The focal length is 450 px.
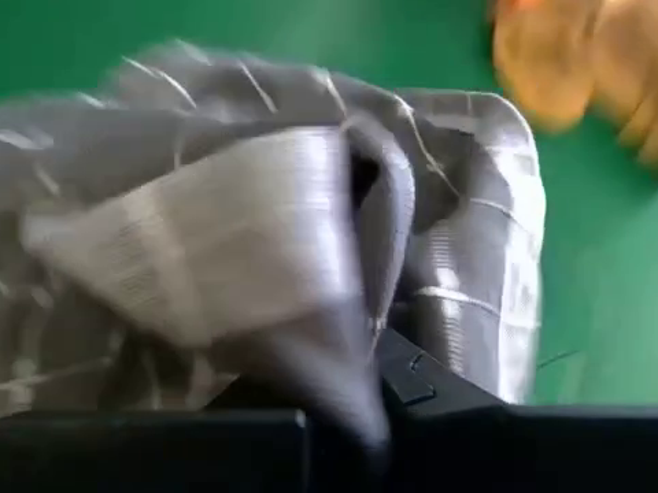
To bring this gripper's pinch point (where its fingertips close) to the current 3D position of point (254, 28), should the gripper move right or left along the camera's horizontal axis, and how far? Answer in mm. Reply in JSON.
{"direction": "left", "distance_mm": 57}

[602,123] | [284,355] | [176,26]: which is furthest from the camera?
[602,123]

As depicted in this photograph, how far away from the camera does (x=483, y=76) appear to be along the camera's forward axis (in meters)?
0.360

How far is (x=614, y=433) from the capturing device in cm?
3.7

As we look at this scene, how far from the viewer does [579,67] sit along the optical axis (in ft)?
1.191

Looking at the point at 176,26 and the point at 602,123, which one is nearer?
the point at 176,26

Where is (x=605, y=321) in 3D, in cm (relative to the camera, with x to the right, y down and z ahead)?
(20.9, 5.7, 35.2)

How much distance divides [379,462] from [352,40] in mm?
336

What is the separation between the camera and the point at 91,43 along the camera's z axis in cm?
29.4

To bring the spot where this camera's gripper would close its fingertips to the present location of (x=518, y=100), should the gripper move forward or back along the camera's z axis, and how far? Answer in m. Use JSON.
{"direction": "forward", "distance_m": 0.251}

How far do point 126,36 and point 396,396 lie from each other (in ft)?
1.078

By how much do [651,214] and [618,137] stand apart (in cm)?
6.7

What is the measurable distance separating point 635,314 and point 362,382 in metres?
0.373

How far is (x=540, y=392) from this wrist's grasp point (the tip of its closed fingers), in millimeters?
281

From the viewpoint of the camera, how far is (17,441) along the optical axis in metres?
0.032

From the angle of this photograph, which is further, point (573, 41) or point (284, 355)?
point (573, 41)

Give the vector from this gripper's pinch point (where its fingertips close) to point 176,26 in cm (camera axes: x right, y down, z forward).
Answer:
(-11.2, -17.7, 20.0)

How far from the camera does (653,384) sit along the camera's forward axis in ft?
1.158

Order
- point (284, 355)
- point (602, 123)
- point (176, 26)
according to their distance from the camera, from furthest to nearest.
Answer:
point (602, 123) → point (176, 26) → point (284, 355)

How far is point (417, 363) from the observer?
7.2 cm

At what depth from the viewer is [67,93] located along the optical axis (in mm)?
286

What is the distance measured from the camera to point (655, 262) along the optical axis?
0.370 metres

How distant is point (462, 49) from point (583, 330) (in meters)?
0.235

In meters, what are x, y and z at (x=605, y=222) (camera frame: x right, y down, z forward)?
(0.216, -0.019, 0.365)

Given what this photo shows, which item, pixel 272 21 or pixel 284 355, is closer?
pixel 284 355

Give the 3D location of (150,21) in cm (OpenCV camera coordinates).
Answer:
(-12.8, -16.1, 30.6)
